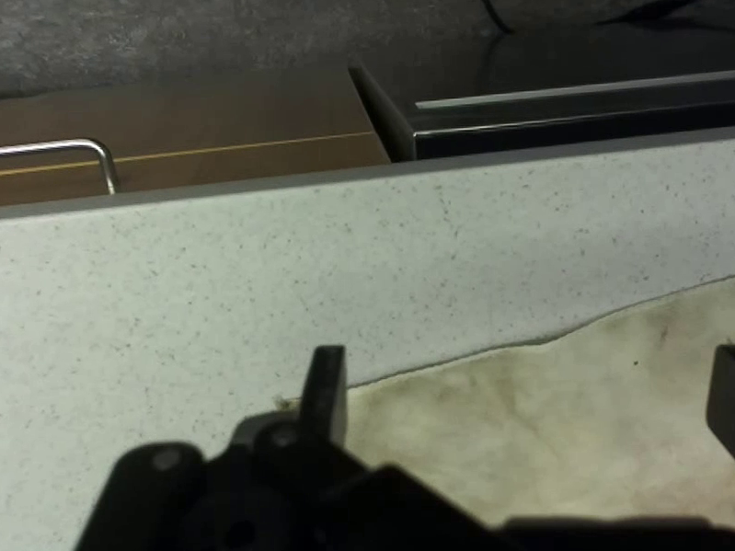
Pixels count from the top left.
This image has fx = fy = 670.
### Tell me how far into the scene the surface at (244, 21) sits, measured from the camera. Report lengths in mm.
Estimated at 1169 mm.

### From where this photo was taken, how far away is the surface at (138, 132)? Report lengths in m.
Looks like 0.622 m.

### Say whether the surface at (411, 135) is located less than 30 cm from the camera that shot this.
Nope.

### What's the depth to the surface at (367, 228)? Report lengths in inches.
It's about 13.3 in away.

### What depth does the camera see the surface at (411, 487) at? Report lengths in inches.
That's 3.7 in.

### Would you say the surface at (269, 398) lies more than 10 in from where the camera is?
Yep.

